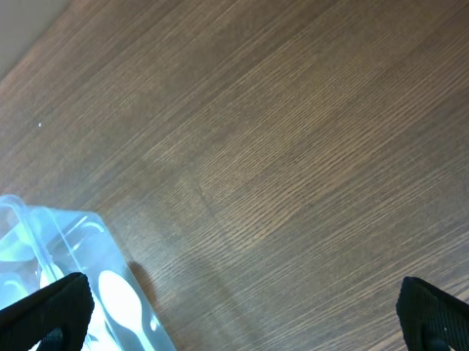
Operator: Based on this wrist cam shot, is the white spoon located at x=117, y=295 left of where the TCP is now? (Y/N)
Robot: Y.
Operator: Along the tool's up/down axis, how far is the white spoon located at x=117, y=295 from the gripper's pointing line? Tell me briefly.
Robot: Approximately 16.6 cm down.
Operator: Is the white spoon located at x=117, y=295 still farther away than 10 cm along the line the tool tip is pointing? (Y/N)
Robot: Y.
